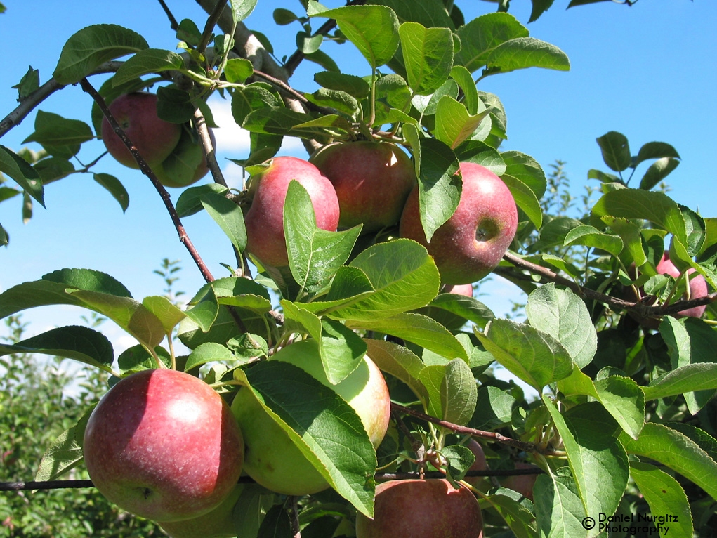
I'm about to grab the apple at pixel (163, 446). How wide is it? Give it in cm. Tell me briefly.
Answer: The apple at pixel (163, 446): about 7.3cm.
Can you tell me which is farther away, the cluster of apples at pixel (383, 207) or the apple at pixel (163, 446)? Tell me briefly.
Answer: That would be the cluster of apples.
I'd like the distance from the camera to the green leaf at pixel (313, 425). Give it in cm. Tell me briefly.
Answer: I'd say 42.0cm.
